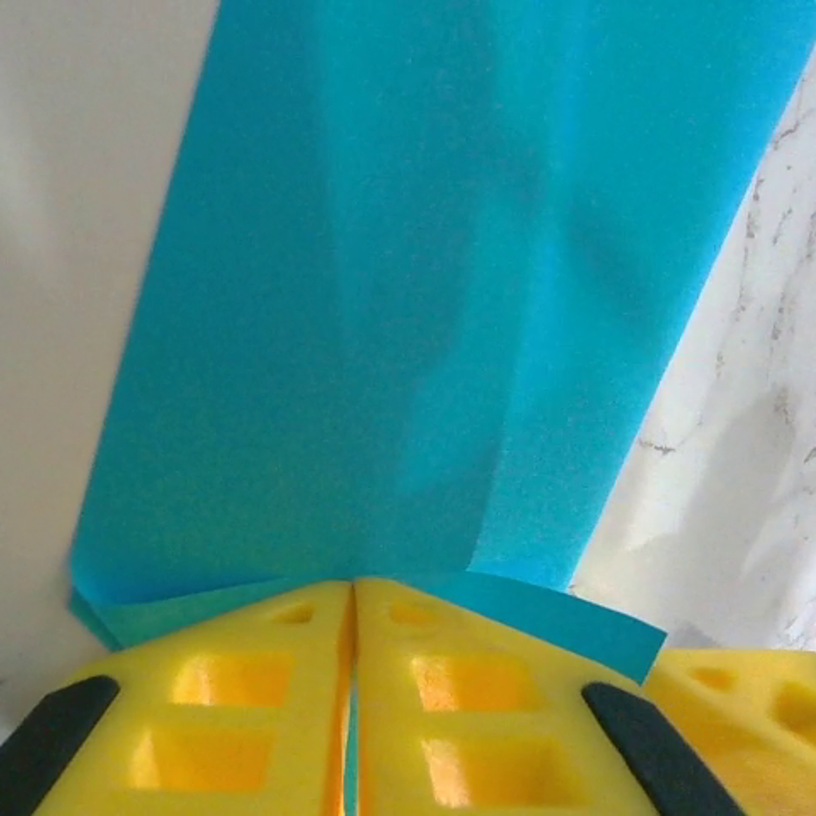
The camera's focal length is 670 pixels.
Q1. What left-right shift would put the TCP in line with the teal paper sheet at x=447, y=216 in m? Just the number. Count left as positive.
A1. -0.011

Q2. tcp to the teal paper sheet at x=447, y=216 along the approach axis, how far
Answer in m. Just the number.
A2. 0.010

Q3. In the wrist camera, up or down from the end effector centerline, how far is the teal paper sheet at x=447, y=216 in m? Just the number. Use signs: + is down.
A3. -0.054

